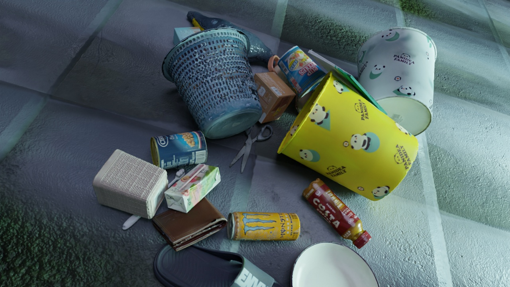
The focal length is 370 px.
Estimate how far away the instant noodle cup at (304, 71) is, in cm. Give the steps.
Endpoints: (283, 54), (314, 85)
True size ≈ 11.4 cm
Size in the image = sqrt((314 - 283)^2 + (85 - 54)^2) = 44 px
Distance from the camera = focal length * true size / size in the image = 370 * 11.4 / 44 = 95.9 cm
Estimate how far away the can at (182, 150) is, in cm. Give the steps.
Endpoints: (151, 154), (207, 147)
True size ≈ 12.5 cm
Size in the image = sqrt((207 - 151)^2 + (154 - 147)^2) = 56 px
Distance from the camera = focal length * true size / size in the image = 370 * 12.5 / 56 = 82.6 cm
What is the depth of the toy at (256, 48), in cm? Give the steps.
Endpoints: (188, 11), (267, 63)
True size ≈ 28.2 cm
Size in the image = sqrt((267 - 188)^2 + (63 - 11)^2) = 95 px
Distance from the camera = focal length * true size / size in the image = 370 * 28.2 / 95 = 109.8 cm
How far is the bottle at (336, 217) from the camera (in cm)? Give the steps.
Endpoints: (308, 185), (366, 243)
True size ≈ 18.5 cm
Size in the image = sqrt((366 - 308)^2 + (243 - 185)^2) = 82 px
Distance from the camera = focal length * true size / size in the image = 370 * 18.5 / 82 = 83.5 cm
